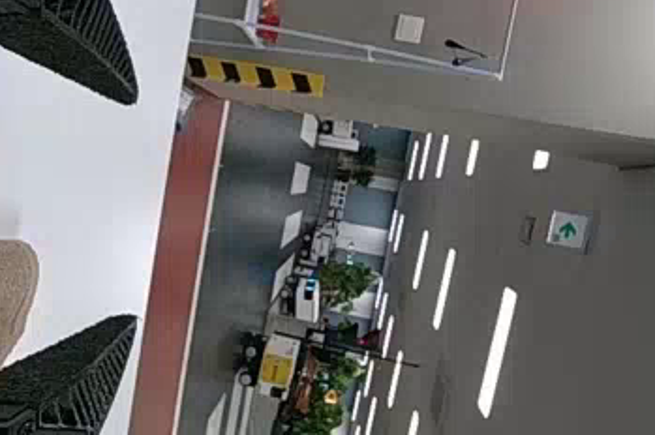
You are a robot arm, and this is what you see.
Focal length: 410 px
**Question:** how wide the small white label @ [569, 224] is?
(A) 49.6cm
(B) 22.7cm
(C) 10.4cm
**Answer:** B

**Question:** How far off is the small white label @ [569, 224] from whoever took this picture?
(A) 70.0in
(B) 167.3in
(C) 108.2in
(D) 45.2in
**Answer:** C

